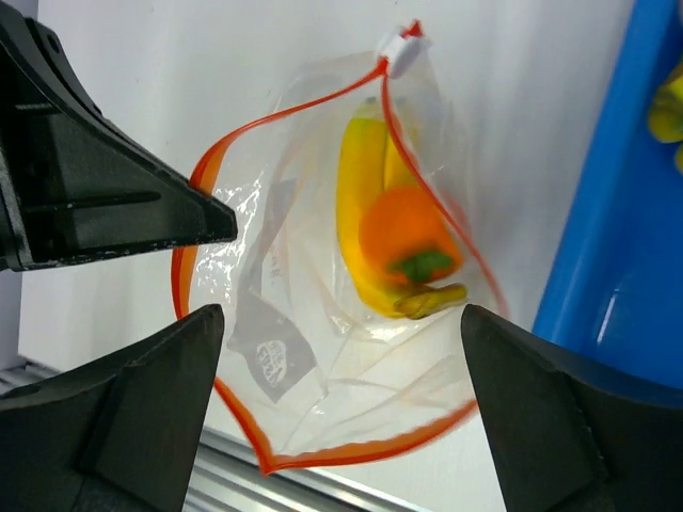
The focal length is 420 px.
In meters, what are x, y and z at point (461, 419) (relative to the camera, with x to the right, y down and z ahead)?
(0.101, 0.138, 0.361)

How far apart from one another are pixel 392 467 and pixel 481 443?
0.09 meters

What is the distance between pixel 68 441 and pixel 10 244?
0.14 m

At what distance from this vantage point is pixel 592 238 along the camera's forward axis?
0.707 ft

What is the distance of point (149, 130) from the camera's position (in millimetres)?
539

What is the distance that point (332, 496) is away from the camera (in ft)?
1.40

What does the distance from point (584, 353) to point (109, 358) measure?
33.3 cm

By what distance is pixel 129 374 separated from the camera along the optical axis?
0.285 ft

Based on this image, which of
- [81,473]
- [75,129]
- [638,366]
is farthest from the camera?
[638,366]

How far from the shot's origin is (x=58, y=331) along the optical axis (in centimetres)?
63.3

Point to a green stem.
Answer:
(423, 266)

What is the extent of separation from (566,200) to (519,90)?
0.10m

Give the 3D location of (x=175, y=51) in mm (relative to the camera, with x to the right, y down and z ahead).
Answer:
(-213, -261, 517)

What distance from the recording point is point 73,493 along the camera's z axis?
70 mm

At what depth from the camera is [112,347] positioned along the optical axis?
0.58 metres

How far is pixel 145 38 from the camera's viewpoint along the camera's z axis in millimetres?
541

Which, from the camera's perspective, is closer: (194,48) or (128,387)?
(128,387)

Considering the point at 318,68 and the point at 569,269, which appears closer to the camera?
the point at 569,269

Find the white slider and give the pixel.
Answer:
(403, 44)
